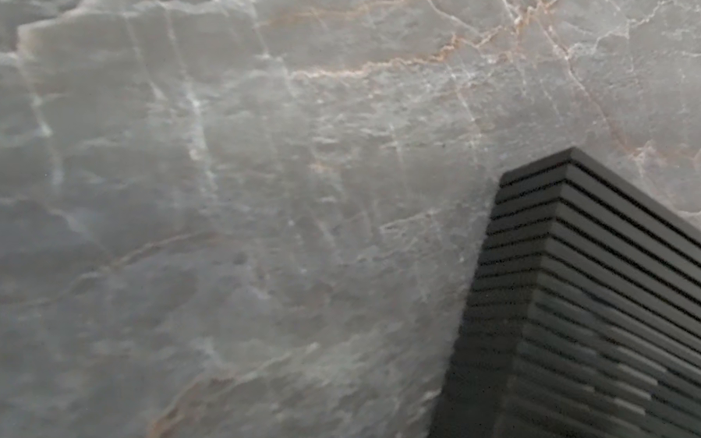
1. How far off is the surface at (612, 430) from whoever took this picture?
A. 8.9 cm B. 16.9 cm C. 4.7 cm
A.
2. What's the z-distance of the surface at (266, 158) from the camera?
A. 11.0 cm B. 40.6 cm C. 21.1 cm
A.
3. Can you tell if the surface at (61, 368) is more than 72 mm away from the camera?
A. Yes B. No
A.
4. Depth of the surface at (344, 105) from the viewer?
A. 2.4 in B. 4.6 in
B.
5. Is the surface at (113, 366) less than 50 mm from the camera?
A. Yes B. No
B.
